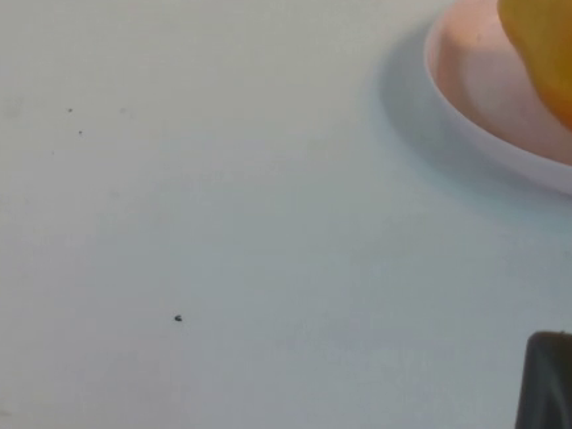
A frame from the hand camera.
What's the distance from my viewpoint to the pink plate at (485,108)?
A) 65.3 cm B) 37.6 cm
B)
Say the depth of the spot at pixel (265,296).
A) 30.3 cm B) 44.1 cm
A)
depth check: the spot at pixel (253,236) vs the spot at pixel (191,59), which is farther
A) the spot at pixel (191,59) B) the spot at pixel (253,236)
A)
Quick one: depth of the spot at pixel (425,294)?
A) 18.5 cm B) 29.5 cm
B)
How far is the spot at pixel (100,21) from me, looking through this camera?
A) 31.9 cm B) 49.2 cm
B)
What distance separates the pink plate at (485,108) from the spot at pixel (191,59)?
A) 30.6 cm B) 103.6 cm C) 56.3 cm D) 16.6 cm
D)
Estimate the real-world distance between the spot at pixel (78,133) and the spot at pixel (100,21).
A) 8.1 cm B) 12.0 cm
B)
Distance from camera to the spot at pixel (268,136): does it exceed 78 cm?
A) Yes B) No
B)
